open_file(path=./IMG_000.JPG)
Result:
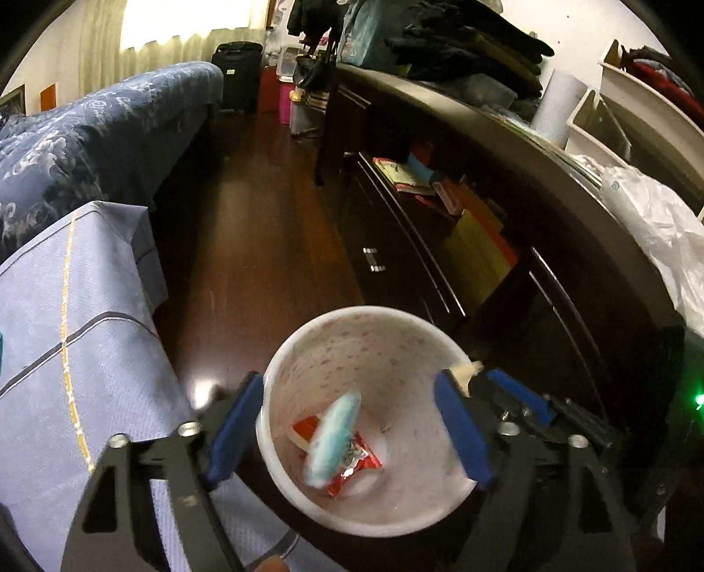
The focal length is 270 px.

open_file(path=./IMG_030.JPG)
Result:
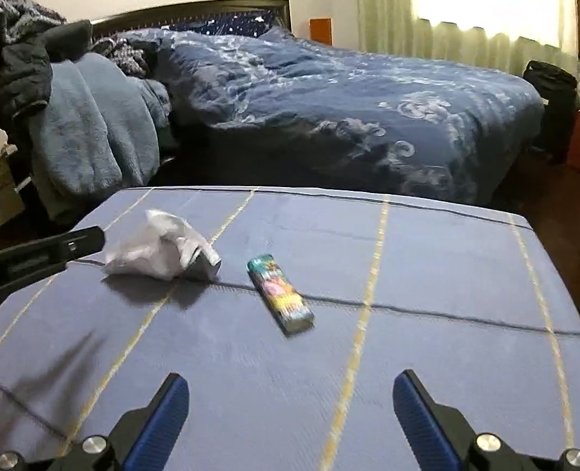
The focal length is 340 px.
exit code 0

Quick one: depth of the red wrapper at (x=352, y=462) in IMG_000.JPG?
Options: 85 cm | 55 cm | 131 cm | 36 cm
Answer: 36 cm
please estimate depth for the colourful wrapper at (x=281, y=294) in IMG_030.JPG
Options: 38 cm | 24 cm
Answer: 24 cm
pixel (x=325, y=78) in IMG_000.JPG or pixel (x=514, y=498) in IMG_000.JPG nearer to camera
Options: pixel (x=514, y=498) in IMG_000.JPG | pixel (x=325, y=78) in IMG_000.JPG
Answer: pixel (x=514, y=498) in IMG_000.JPG
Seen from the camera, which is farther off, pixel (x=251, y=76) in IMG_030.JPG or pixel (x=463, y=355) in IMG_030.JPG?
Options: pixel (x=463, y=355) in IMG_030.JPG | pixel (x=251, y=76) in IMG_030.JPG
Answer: pixel (x=251, y=76) in IMG_030.JPG
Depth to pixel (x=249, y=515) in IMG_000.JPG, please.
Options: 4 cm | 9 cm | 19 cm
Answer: 9 cm
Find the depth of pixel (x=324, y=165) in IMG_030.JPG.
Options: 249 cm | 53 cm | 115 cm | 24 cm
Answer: 53 cm
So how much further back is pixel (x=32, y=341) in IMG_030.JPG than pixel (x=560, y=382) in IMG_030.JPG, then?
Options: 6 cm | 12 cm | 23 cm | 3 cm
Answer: 6 cm
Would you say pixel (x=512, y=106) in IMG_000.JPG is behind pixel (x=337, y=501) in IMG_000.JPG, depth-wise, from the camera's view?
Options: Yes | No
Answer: Yes
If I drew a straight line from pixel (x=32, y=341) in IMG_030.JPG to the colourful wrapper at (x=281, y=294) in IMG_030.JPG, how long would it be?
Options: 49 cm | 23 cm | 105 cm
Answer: 23 cm
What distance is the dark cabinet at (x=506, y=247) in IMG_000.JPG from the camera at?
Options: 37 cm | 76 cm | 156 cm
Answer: 37 cm
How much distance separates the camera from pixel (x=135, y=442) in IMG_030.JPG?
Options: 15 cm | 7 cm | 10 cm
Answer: 7 cm
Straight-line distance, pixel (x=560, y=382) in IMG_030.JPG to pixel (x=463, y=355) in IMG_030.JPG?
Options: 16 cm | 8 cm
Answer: 8 cm
